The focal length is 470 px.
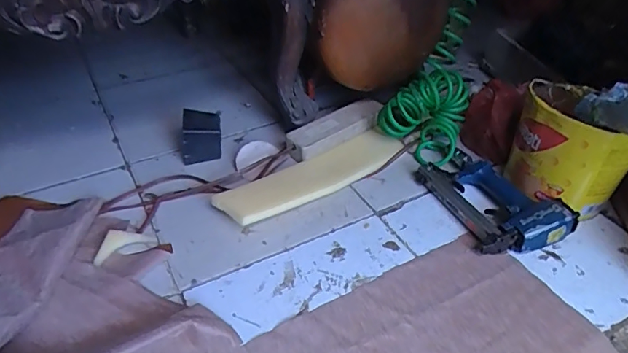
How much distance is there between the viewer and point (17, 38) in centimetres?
53.1

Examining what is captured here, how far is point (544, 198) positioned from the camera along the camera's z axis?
663 mm

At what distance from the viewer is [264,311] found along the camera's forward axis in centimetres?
56.3

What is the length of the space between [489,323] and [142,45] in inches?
29.33

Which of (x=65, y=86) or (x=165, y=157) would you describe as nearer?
(x=165, y=157)

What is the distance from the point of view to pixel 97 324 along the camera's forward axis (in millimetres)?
547

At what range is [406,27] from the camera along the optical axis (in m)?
0.74

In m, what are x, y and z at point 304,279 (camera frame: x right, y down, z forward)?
(-0.012, 0.133, 0.601)

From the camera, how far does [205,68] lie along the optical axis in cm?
102.3

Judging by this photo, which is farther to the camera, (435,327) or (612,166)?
(612,166)

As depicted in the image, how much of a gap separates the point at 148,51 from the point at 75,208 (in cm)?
36.6

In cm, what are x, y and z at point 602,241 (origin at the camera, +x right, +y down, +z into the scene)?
(39.9, 9.0, 64.4)

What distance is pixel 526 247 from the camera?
0.61 m

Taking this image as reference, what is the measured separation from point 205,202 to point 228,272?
5.58 inches

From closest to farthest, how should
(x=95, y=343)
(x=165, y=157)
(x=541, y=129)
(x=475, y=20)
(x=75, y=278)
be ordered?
(x=95, y=343) < (x=75, y=278) < (x=541, y=129) < (x=165, y=157) < (x=475, y=20)

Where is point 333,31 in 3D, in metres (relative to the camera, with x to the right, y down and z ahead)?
(0.029, -0.217, 0.701)

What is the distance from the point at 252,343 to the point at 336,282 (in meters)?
0.13

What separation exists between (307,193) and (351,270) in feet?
0.46

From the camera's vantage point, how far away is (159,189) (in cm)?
73.0

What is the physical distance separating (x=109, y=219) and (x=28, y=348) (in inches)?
8.09

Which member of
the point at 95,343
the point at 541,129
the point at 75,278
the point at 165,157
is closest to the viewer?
the point at 95,343

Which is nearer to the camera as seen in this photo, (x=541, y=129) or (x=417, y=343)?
(x=417, y=343)

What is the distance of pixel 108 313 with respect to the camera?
0.55 meters
